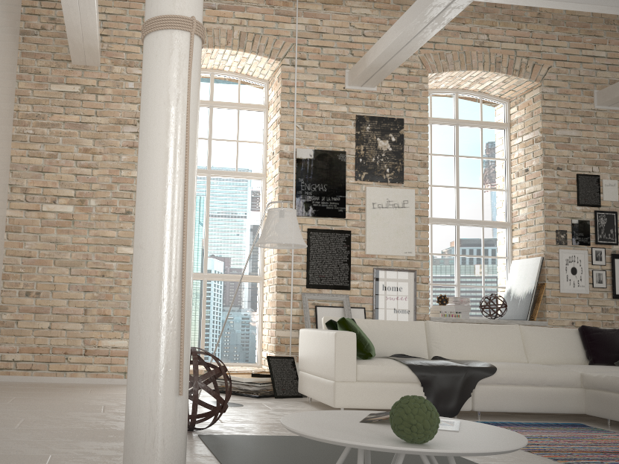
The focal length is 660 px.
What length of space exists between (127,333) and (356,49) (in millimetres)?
4240

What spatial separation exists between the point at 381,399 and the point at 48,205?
13.0ft

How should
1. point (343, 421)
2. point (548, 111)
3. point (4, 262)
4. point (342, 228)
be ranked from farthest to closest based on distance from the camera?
1. point (548, 111)
2. point (342, 228)
3. point (4, 262)
4. point (343, 421)

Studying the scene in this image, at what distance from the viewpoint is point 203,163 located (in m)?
8.09

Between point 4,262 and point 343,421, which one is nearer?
point 343,421

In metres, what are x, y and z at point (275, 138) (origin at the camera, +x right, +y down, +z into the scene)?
(-0.40, -1.09, 7.85)

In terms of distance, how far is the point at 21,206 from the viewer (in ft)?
22.2

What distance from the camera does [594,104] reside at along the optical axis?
8844 mm

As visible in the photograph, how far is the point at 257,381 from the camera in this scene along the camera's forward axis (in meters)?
6.39

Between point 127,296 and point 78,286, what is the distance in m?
0.53

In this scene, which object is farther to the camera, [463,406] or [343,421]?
[463,406]

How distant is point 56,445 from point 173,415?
153 cm

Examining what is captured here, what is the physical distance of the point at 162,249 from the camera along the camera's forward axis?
2442mm

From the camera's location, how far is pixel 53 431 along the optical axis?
12.8 ft

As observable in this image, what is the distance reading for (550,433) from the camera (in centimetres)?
514

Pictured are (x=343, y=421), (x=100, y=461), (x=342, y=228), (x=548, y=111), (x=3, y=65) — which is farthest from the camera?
(x=548, y=111)

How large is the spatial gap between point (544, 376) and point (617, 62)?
4947mm

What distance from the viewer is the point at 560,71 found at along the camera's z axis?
8.79m

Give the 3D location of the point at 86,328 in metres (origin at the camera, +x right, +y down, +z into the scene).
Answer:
(-2.36, 1.04, 6.80)

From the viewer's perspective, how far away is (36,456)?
321 centimetres

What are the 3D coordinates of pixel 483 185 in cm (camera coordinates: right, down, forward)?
(221, -60, 911)

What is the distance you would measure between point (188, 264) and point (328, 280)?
515 cm

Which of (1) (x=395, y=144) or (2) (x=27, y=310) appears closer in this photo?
(2) (x=27, y=310)
